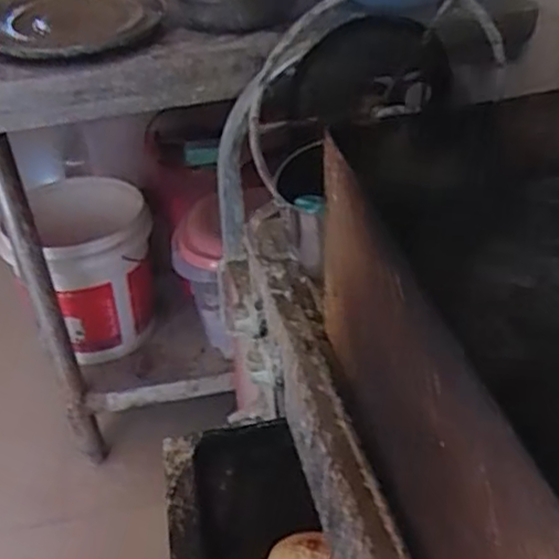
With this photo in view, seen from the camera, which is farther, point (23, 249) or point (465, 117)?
point (23, 249)

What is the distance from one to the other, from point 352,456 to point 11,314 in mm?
817

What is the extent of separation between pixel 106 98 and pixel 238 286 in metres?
0.285

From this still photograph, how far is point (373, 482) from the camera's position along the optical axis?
534 mm

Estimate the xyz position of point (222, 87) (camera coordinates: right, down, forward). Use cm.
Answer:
(-7.0, -23.2, 89.0)

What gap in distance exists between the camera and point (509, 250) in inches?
21.40

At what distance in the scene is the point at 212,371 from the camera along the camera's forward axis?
1267mm

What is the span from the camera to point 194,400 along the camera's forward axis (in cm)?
128.2

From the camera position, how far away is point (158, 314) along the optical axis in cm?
141.1

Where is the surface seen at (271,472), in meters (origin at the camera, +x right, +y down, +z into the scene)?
(-0.008, 0.187, 0.699)

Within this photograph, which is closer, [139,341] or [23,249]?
[23,249]

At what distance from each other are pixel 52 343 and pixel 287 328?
1.910 feet

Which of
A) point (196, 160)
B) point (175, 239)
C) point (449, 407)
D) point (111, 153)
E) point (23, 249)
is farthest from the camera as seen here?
point (111, 153)

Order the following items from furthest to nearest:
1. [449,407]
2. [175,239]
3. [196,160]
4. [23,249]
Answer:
1. [196,160]
2. [175,239]
3. [23,249]
4. [449,407]

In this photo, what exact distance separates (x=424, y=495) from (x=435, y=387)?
0.084m

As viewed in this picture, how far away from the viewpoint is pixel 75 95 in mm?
832

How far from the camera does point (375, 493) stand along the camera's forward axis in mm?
528

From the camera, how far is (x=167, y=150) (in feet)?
4.632

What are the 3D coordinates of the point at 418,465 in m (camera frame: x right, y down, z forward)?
(0.089, 0.120, 0.469)

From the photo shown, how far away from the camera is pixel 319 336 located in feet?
2.182

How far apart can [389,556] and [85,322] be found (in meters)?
0.840

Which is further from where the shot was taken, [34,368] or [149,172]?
[149,172]

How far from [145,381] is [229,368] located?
0.483 feet
